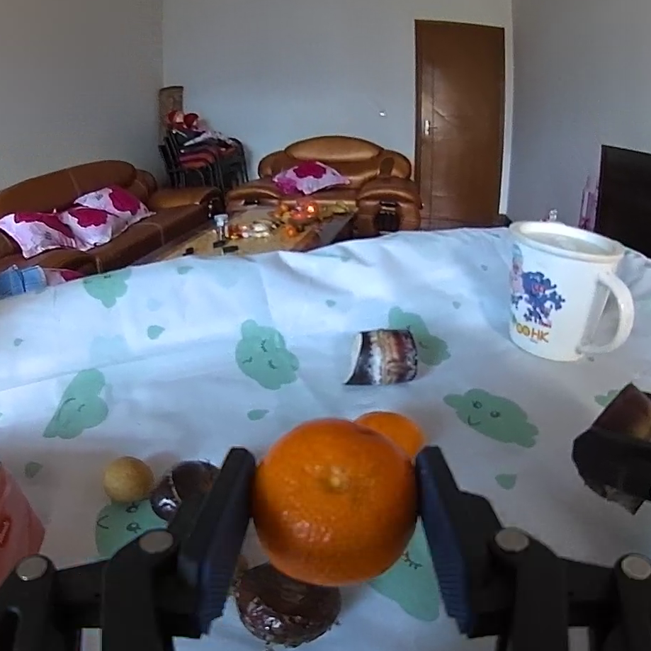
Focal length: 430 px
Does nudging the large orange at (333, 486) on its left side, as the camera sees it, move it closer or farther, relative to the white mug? Closer
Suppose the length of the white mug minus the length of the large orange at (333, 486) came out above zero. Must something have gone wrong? No
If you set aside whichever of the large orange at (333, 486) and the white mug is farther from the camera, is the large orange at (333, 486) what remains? Yes
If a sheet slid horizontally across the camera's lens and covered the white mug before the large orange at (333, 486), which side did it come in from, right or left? Right
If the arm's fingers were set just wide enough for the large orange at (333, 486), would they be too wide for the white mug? No
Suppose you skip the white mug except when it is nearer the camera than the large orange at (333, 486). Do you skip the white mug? Yes
